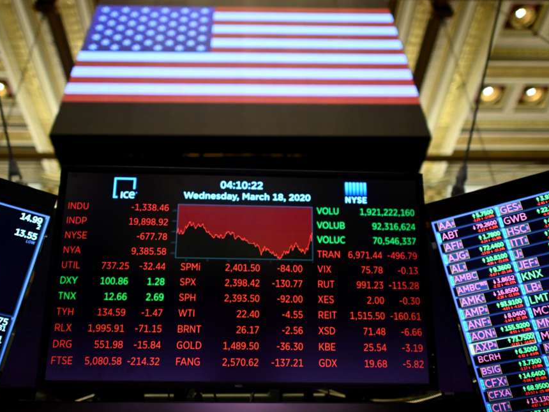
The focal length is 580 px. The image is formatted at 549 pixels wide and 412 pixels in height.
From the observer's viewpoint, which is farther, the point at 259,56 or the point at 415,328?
the point at 259,56

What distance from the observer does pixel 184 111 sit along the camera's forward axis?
3.28 metres

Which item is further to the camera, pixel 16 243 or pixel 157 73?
pixel 157 73

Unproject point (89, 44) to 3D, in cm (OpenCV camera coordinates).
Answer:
(-121, -105, 372)

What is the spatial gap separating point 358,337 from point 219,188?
3.25 ft

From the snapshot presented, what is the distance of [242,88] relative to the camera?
11.4 ft

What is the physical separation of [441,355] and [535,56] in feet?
26.0

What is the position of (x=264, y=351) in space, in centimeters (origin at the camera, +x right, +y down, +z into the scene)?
(-5, 66, 261)

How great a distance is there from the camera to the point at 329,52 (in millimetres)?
3785

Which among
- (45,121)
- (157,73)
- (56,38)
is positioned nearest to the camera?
(157,73)

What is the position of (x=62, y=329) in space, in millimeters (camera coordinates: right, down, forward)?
(-960, 559, 2604)

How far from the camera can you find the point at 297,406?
8.67 feet

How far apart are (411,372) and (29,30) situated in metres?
7.73

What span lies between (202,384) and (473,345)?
1.28 meters

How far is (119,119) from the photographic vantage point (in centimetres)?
320

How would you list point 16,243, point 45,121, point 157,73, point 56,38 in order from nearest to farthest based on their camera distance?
point 16,243 < point 157,73 < point 56,38 < point 45,121

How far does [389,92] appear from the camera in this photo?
11.3 feet

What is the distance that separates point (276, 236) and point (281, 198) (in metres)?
0.21

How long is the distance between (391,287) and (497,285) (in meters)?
0.52

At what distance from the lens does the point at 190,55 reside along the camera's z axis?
3.65 m

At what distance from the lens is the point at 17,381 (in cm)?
277

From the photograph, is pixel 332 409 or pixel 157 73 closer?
pixel 332 409

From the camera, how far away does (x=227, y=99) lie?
3386mm
